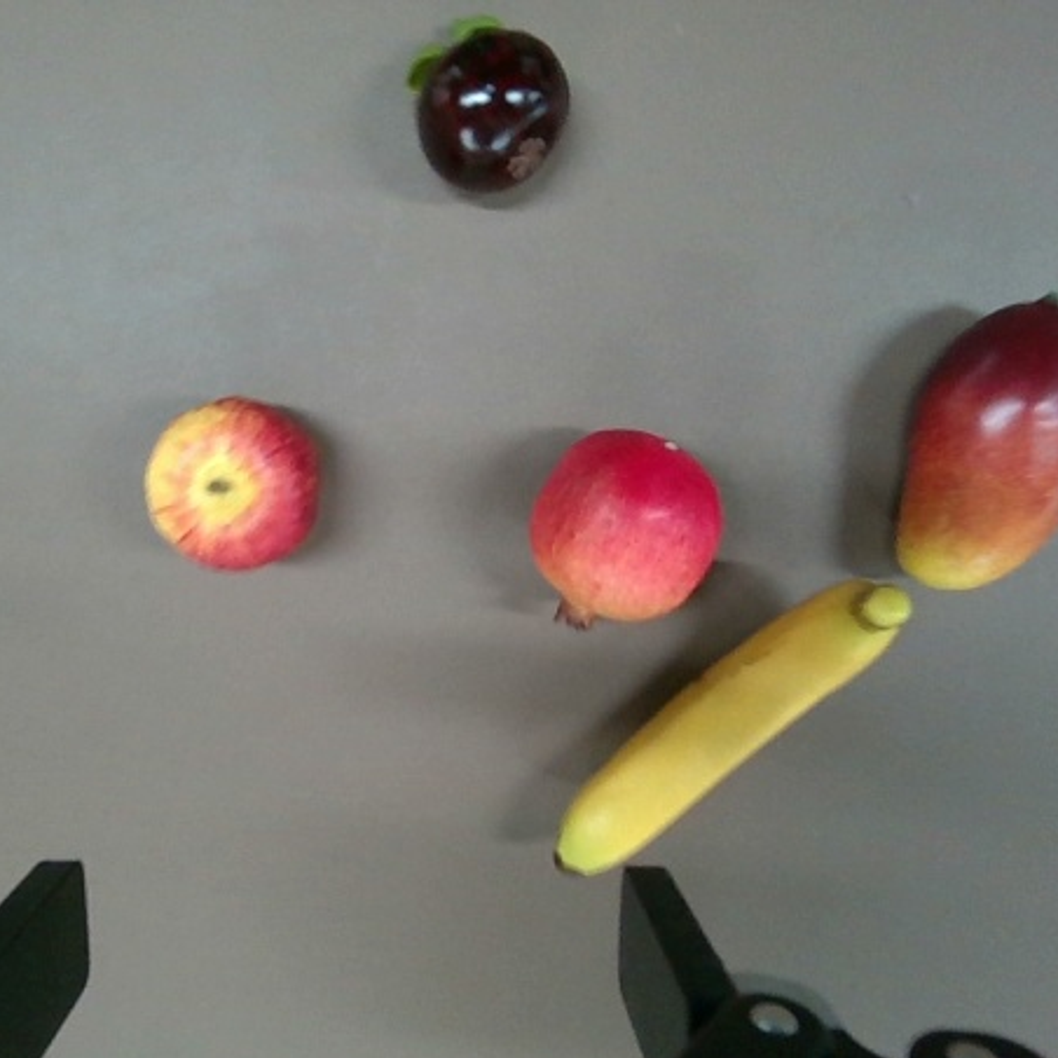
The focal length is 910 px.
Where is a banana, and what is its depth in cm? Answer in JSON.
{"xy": [759, 689], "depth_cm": 39.5}
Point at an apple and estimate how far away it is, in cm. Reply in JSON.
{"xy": [232, 466], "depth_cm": 36.3}
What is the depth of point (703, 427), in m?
0.413
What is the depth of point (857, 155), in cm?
38.6
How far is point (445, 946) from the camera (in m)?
0.472
